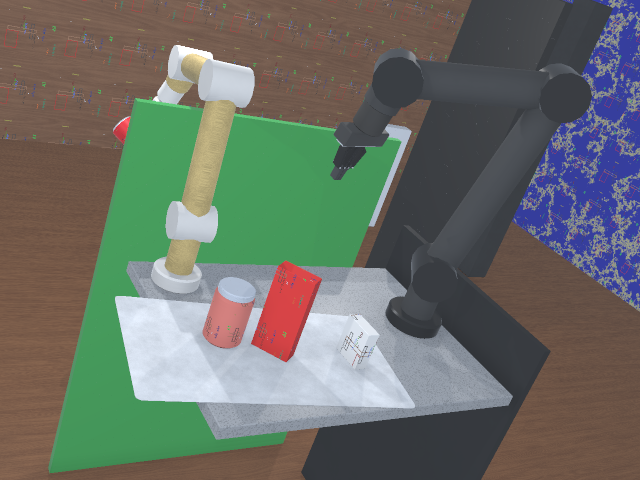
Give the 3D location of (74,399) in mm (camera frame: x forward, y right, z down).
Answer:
(1988, -644, 418)

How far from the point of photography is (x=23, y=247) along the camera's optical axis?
3.05 meters

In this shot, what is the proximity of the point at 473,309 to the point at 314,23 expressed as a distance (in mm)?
3095

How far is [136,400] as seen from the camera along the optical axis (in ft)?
6.87

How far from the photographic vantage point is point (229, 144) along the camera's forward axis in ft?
5.95

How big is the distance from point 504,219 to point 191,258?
285.9cm

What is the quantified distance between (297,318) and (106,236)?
0.57 meters

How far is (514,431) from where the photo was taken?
9.916 feet

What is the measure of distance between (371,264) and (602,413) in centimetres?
122.5

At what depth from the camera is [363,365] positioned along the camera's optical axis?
5.212 ft

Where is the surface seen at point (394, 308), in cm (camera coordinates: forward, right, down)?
(181.3, 17.8, 16.4)

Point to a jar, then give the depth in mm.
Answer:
[229,312], 1454 mm

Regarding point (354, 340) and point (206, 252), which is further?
point (206, 252)

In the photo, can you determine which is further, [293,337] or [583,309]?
[583,309]

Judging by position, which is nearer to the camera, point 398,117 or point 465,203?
point 465,203

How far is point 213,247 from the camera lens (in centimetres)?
195.0

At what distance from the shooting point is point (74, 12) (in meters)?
3.76

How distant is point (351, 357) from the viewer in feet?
5.22
